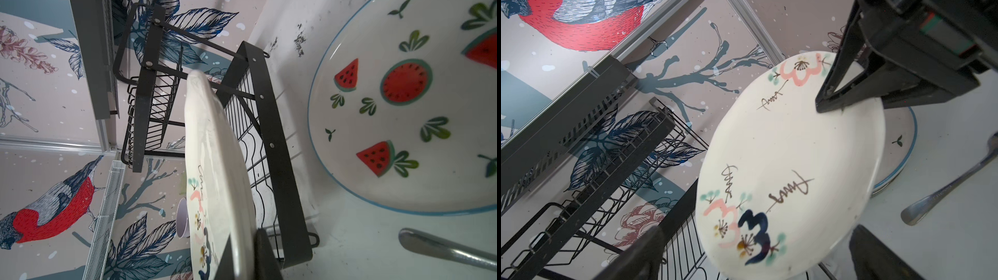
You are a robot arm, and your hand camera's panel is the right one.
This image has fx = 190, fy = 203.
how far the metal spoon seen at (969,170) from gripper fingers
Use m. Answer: 0.274 metres
